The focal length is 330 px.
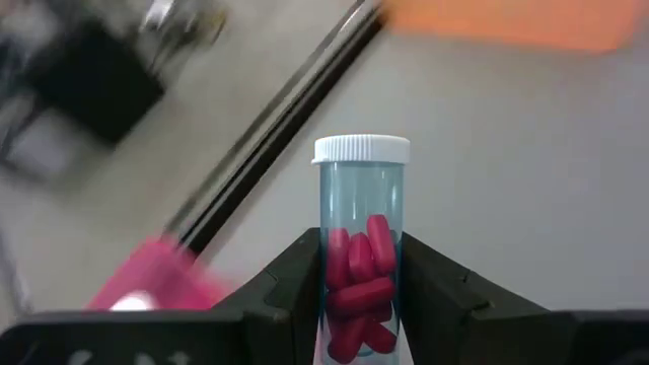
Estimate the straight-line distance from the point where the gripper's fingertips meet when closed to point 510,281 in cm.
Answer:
16.0

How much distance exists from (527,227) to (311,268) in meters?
0.209

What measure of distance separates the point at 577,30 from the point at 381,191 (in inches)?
11.92

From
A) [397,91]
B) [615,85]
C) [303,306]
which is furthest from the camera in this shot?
[397,91]

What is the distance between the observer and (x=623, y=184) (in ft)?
0.726

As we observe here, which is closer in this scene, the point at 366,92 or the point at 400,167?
the point at 400,167

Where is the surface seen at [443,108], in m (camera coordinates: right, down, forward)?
(0.110, -0.072, 0.309)

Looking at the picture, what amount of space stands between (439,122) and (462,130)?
23 millimetres

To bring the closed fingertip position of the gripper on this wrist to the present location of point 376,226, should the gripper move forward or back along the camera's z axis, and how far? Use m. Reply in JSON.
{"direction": "back", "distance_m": 0.025}

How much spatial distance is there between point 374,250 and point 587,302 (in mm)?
190

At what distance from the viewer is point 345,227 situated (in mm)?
86

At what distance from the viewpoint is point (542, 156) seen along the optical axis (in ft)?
0.824

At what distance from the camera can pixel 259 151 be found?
0.355 metres

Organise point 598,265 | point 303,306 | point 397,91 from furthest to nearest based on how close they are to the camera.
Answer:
point 397,91, point 598,265, point 303,306

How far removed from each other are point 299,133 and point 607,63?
28.5 cm

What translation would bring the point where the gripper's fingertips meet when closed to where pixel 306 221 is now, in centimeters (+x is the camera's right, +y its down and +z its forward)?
(-2.9, 1.3, 18.9)

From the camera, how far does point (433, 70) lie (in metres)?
0.340

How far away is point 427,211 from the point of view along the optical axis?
262 millimetres

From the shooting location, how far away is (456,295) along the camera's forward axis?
63 mm

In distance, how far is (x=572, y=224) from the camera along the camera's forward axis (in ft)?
0.719

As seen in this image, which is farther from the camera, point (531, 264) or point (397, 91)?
point (397, 91)

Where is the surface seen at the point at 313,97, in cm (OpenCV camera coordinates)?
(-1.5, -10.1, 37.8)

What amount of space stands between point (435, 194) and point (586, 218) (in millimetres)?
100

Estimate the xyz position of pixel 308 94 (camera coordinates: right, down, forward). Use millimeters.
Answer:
(-21, -104, 377)

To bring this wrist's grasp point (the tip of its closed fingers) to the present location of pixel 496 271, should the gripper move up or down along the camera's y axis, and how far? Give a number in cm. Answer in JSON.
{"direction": "down", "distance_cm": 3.9}

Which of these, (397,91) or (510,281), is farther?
(397,91)

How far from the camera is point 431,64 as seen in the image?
345 millimetres
